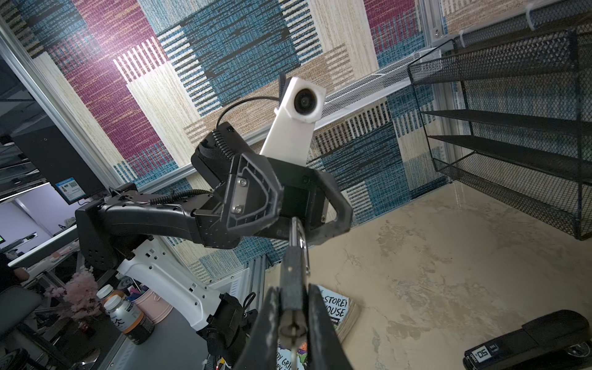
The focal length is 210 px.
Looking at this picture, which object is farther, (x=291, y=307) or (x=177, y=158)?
(x=177, y=158)

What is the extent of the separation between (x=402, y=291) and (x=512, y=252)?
23.0 cm

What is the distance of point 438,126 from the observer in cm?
68.2

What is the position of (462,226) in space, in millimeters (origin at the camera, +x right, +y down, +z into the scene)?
(426, 103, 523)

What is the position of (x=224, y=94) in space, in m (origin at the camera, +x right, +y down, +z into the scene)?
(-0.199, -0.238, 0.605)

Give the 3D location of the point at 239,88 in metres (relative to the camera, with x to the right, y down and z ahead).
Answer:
(-0.155, -0.255, 0.602)

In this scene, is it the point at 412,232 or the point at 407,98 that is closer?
the point at 412,232

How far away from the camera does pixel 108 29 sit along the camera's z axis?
534 millimetres

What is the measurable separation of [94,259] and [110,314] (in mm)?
428

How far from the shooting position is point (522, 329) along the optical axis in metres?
0.286

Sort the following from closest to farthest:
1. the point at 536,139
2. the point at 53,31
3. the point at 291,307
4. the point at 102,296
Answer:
the point at 291,307 < the point at 536,139 < the point at 53,31 < the point at 102,296

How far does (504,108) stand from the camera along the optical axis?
1.615 feet

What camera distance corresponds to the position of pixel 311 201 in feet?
0.662

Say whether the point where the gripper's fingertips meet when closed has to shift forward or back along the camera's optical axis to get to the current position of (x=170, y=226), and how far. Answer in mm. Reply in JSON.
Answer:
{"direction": "forward", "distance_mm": 223}

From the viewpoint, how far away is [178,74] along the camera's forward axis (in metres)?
0.579

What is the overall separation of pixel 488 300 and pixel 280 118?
18.80 inches

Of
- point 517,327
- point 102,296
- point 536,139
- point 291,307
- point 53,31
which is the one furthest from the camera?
point 102,296

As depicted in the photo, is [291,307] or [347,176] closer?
[291,307]

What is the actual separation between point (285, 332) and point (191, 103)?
2.178 feet

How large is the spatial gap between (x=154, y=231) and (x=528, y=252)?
689mm

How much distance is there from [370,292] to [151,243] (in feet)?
1.583

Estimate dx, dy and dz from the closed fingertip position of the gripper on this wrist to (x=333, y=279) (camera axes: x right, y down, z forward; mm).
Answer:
(111, 194, 466)

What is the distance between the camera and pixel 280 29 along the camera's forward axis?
0.564 meters

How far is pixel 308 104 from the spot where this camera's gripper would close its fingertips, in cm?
15.3

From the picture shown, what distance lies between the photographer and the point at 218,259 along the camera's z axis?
0.789m

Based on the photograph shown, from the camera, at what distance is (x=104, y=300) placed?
68.5 cm

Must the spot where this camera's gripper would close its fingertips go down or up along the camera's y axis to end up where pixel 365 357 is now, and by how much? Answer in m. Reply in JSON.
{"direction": "down", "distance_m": 0.253}
